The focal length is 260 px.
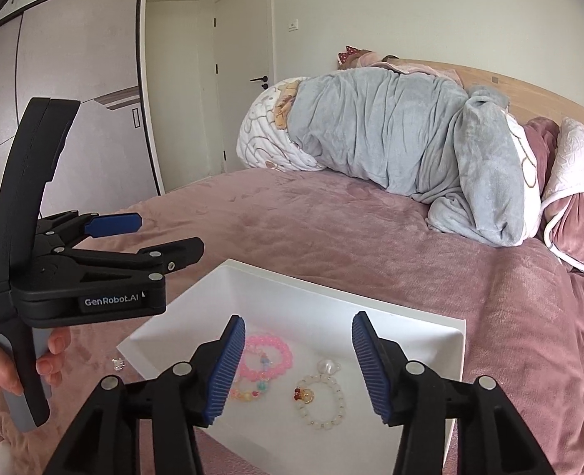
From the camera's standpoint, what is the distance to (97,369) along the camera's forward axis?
9.93 inches

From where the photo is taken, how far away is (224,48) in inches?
74.38

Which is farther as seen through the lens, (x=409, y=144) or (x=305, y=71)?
(x=305, y=71)

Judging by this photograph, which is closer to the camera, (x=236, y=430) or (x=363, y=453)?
(x=363, y=453)

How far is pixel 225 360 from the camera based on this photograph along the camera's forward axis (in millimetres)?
89

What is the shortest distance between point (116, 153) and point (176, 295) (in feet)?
5.017

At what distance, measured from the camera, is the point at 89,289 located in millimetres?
88

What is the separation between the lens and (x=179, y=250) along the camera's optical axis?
0.152 m

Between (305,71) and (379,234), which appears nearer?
(379,234)

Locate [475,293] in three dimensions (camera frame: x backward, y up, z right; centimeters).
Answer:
(-33.2, -8.7, 29.9)

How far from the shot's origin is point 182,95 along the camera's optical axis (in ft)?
6.583

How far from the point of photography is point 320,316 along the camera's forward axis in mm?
263

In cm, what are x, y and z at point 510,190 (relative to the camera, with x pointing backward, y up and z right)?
(-37.8, 10.5, 44.8)

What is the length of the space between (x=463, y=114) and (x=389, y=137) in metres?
0.243

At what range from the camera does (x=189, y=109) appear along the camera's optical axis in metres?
2.131

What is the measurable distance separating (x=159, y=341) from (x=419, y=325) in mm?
268

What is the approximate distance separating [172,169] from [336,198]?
2.065m

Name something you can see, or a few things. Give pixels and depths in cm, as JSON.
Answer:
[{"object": "white tray", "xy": [446, 330], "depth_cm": 19.0}]
